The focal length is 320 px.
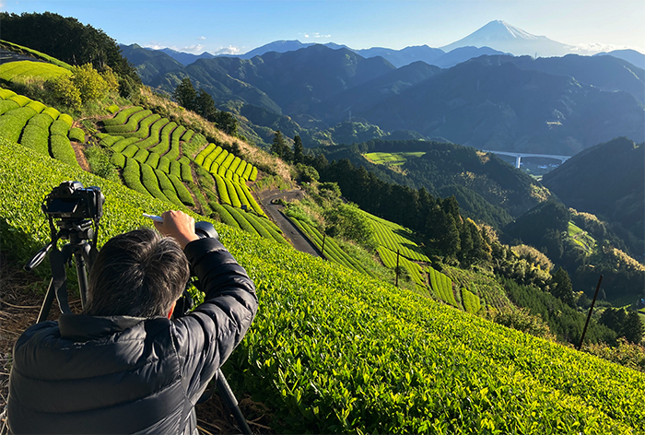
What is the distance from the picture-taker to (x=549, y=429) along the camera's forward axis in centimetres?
322

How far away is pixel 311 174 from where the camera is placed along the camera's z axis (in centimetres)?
6794

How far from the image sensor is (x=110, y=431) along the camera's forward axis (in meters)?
1.34

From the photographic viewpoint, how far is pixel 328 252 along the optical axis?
118 ft

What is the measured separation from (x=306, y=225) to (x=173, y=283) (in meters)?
39.1

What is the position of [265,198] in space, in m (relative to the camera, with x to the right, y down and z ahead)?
(-8.05, -2.68, 45.38)

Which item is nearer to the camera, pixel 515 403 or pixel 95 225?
pixel 95 225

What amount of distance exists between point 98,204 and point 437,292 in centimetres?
5266

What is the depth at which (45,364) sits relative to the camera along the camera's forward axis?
50.5 inches

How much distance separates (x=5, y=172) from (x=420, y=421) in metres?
9.58

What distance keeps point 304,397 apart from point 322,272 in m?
6.76

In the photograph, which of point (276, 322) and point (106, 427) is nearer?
point (106, 427)

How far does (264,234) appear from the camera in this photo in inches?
1131

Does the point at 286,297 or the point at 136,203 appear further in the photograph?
the point at 136,203

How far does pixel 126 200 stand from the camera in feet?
30.4

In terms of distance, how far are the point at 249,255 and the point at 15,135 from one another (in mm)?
22480

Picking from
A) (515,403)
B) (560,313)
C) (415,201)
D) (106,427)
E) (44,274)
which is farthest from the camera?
(415,201)

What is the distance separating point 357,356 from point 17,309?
14.4ft

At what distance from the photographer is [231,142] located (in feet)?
176

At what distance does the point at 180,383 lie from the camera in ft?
4.83

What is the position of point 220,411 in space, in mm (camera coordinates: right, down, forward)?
(-999, 1903, 3135)

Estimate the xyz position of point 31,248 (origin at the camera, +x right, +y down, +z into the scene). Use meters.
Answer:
(-4.20, 0.45, 4.62)

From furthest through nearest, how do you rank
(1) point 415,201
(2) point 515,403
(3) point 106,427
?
1. (1) point 415,201
2. (2) point 515,403
3. (3) point 106,427
